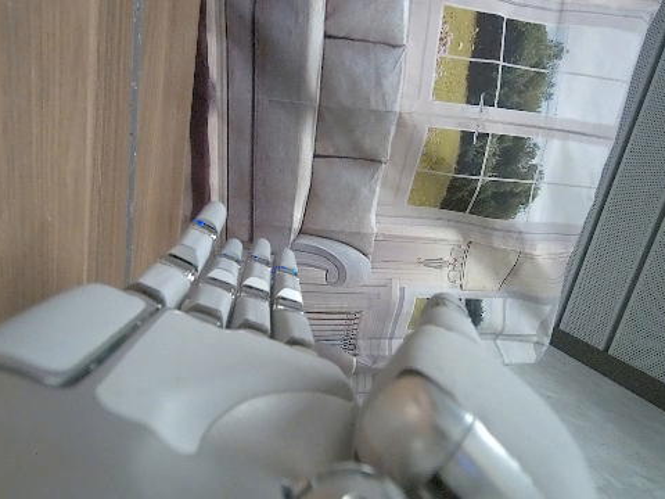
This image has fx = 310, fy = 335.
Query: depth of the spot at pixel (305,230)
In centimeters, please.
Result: ~63.8 cm
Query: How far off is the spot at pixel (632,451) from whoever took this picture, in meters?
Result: ~0.826 m
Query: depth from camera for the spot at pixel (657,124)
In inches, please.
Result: ~48.1 in
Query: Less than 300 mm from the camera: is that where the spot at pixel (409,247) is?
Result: no
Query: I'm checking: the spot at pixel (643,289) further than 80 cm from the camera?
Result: yes
